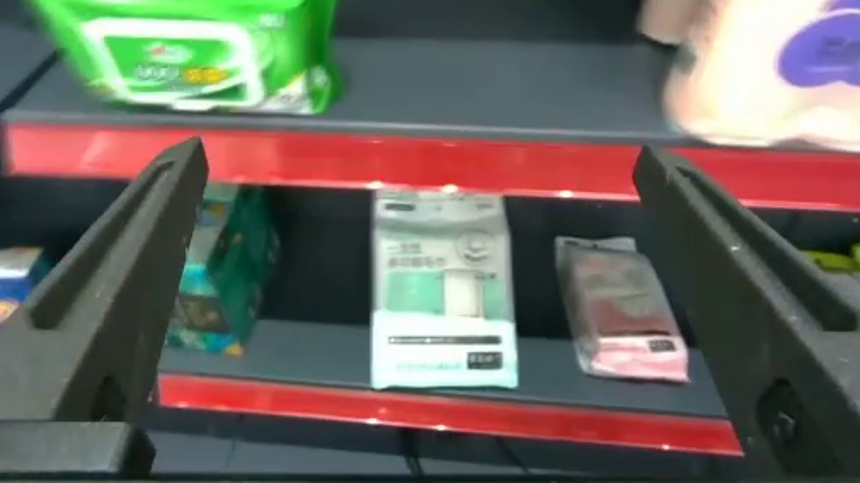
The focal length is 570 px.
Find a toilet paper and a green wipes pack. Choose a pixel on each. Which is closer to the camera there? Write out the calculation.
Toilet paper: pixel (801, 16), depth: about 32.0 cm
Green wipes pack: pixel (179, 33), depth: about 35.5 cm
Comparison: 32.0 < 35.5
Closer: toilet paper
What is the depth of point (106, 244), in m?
0.098
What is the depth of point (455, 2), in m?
0.545
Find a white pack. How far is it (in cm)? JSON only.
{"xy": [443, 288], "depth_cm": 66.0}
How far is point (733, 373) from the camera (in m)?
0.093
